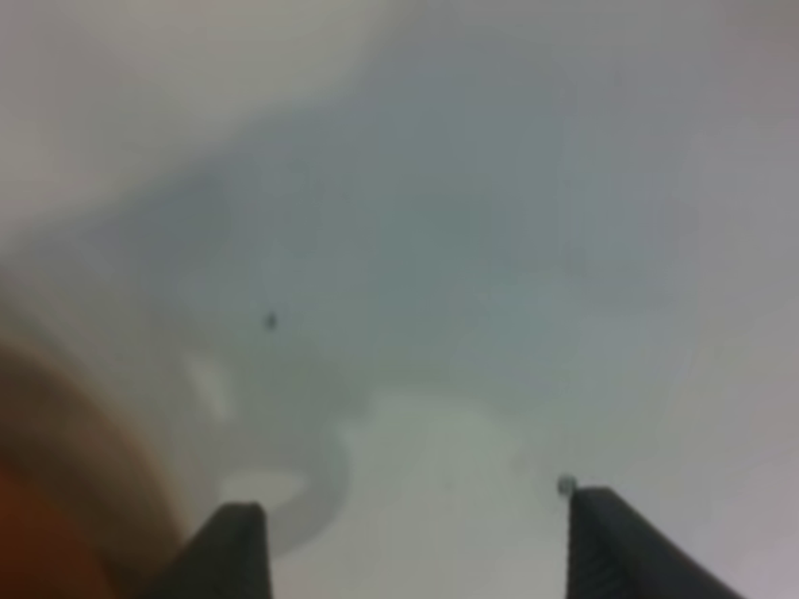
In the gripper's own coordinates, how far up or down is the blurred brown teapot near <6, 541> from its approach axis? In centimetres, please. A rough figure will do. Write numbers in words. Two centimetres down.
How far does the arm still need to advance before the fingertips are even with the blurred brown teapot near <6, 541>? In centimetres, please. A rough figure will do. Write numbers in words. Three centimetres.
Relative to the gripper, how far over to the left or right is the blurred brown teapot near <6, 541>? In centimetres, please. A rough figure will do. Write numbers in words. Seven centimetres to the left.
